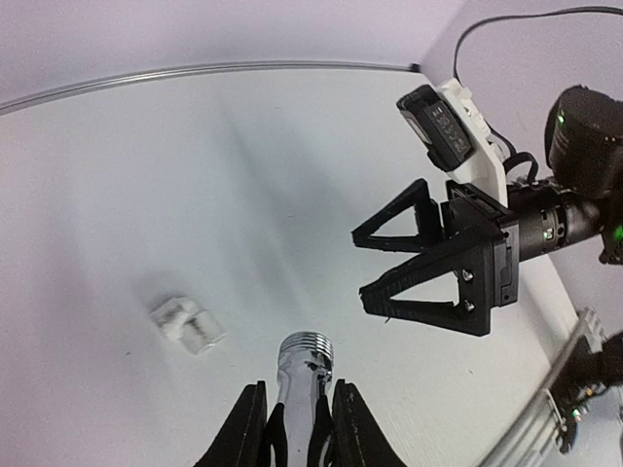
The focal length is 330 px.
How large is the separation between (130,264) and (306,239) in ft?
0.67

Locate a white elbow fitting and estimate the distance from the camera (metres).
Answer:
(187,323), 0.287 metres

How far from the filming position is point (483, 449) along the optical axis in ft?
1.10

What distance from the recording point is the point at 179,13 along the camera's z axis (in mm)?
408

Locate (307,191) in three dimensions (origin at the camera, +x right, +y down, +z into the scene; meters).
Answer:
(0.005, -0.048, 0.435)

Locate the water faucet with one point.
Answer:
(304,375)

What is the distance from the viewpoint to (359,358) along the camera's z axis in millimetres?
349

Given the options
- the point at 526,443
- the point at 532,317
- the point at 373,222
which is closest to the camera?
the point at 373,222

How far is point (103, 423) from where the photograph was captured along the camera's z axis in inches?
9.08

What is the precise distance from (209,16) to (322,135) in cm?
27.0

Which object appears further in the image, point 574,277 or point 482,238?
point 574,277

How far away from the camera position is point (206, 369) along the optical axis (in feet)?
0.96

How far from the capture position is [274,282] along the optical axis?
0.36 meters

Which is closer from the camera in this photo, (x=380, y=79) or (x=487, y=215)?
(x=487, y=215)

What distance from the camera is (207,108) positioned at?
1.467ft

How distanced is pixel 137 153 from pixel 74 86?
0.19 metres

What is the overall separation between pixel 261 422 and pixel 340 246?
1.121ft

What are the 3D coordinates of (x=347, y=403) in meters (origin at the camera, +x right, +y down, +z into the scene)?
(0.011, 0.045, 0.077)

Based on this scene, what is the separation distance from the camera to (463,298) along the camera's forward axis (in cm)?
17.4
